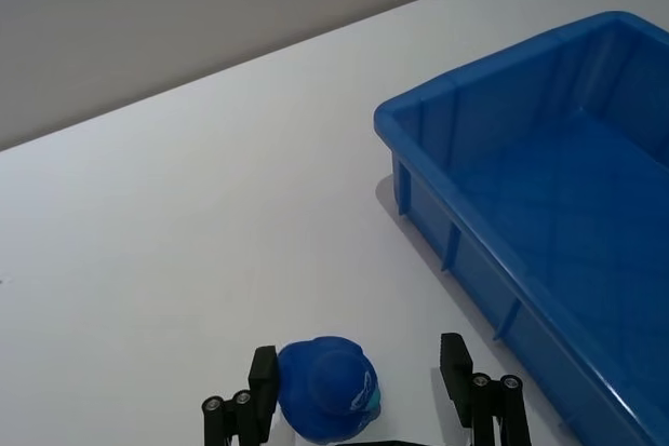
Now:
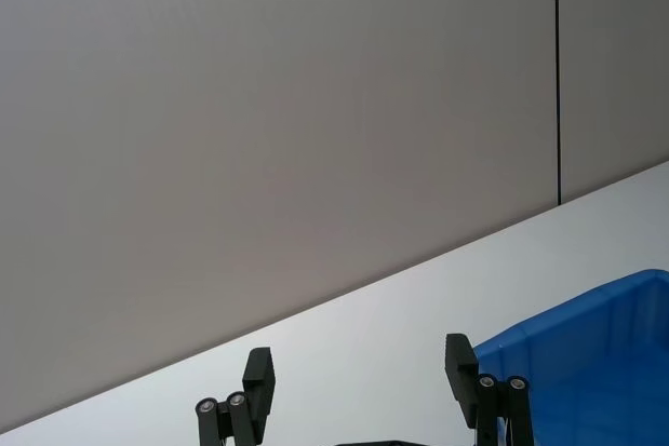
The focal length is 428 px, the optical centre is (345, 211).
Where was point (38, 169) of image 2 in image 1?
out of view
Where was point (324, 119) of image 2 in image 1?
out of view
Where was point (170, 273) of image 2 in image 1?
out of view
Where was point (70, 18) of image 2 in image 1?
out of view
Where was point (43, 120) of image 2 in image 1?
out of view
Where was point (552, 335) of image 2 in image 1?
[487, 88]
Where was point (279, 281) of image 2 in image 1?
[123, 44]
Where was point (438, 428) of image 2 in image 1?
[336, 212]
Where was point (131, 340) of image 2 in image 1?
out of view
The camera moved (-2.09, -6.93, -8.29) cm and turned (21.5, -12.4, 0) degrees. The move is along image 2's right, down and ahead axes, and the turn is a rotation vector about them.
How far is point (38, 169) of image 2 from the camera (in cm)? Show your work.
Same point in image 1: out of view, so can't triangulate
Depth: about 33.9 cm
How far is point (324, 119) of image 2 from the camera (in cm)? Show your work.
Same point in image 1: out of view, so can't triangulate
Depth: about 40.0 cm
